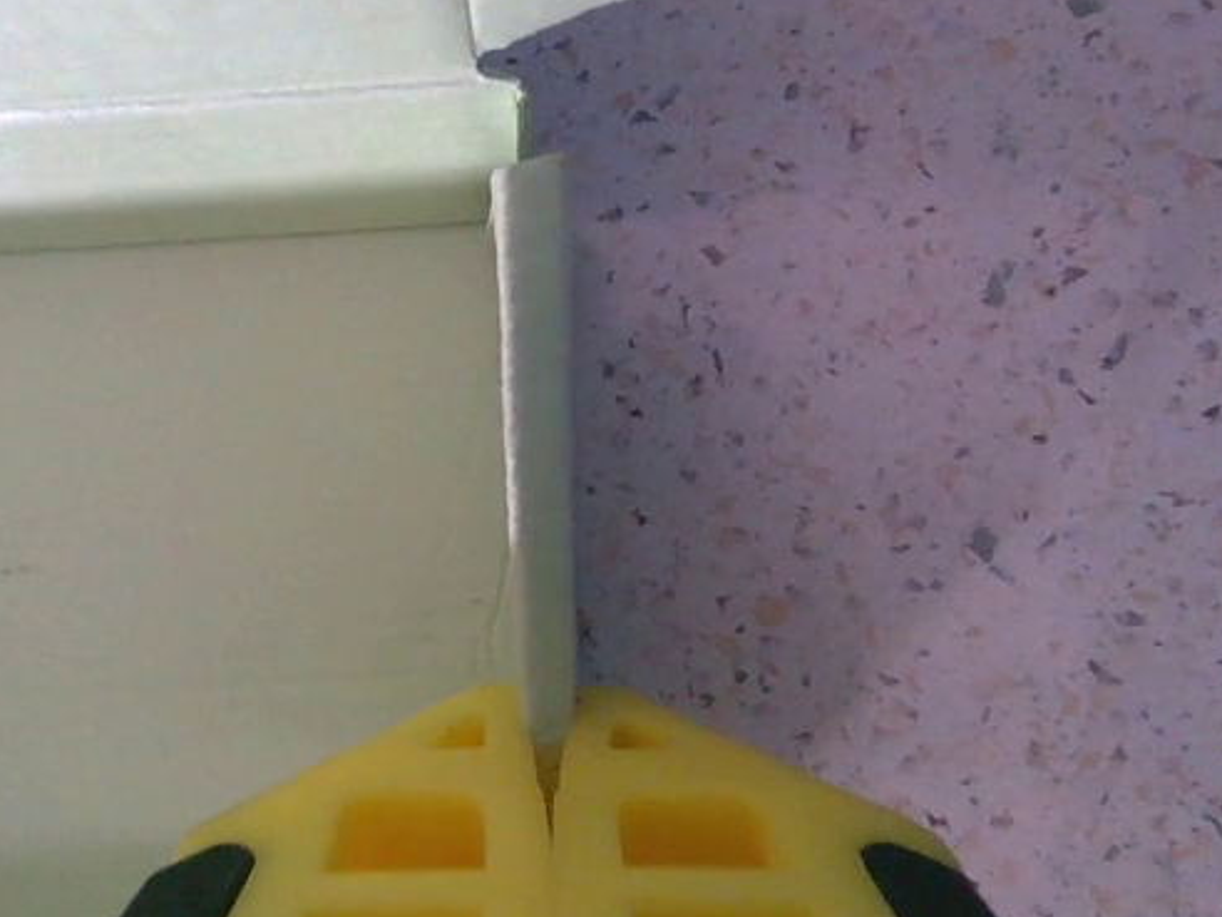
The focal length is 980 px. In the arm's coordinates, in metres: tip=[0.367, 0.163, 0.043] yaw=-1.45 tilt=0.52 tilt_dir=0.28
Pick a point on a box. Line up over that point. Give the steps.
Box: pixel (157, 403)
Where the gripper would land: (577, 662)
Gap right in the image ~ -0.053 m
Gap up in the image ~ 0.034 m
Image right, in the arm's axes = (cos(yaw), sin(yaw)) = (cos(-1.45), sin(-1.45)) = (0.121, -0.993)
Image up, in the arm's axes = (-sin(yaw), cos(yaw)) = (0.993, 0.121)
Move = gap right * image right + gap up * image up = -0.053 * (0.121, -0.993) + 0.034 * (0.993, 0.121) = (0.027, 0.057) m
Target = tip + move = (0.367, 0.163) + (0.027, 0.057) = (0.394, 0.220) m
Distance to move = sqrt(0.027**2 + 0.057**2) = 0.063 m
Lined up before the move (within 0.02 m)? 0.063 >= 0.02, so no
